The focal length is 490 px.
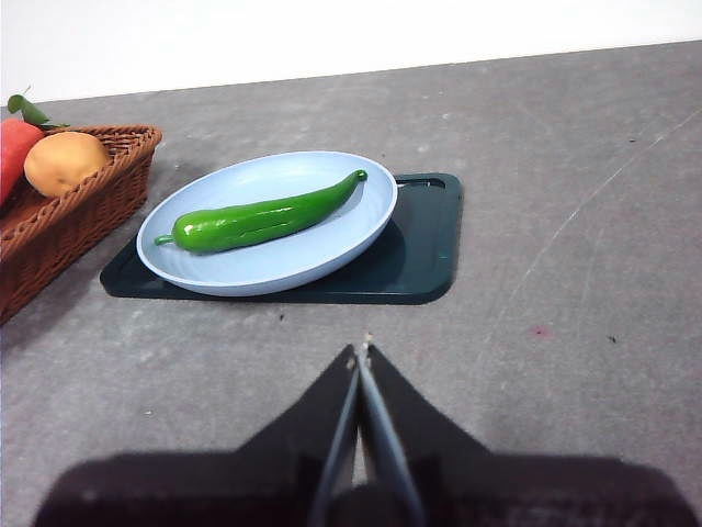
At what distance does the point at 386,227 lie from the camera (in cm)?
38.6

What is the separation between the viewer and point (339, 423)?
0.293 feet

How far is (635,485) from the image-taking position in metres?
0.054

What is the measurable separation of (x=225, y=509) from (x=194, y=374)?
0.260 m

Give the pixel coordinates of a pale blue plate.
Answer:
(329,247)

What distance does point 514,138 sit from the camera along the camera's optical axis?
476 millimetres

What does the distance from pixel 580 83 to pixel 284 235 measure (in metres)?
0.395

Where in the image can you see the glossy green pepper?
(263, 214)

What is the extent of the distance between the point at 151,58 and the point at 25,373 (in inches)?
24.01

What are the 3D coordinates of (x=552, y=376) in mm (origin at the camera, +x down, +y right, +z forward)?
(59, 100, 257)

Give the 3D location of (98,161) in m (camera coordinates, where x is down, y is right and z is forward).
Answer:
(-0.091, -0.237, 0.450)

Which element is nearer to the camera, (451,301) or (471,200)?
(451,301)

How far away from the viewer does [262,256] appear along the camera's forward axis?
0.373m

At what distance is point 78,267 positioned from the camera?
412 millimetres

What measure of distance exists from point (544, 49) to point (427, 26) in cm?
15.9

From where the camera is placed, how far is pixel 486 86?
1.971 feet

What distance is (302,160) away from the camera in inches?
17.78

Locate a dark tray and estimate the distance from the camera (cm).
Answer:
(423, 254), 35.1 cm

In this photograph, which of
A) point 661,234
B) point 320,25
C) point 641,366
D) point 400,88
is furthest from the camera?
point 320,25

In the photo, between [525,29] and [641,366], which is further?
[525,29]
